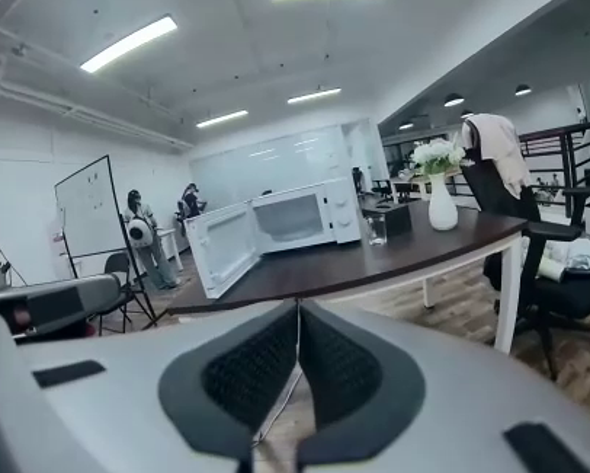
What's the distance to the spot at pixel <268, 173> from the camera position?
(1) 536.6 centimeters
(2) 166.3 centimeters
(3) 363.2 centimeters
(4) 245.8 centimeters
1
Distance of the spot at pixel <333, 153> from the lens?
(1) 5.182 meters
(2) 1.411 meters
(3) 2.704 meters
1
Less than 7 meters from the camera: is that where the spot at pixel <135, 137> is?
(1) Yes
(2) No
1
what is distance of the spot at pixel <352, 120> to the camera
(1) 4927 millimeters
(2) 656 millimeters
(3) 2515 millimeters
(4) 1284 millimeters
1
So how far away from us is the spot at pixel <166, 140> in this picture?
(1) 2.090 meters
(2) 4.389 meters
2
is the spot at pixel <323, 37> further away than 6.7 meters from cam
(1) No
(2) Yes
1
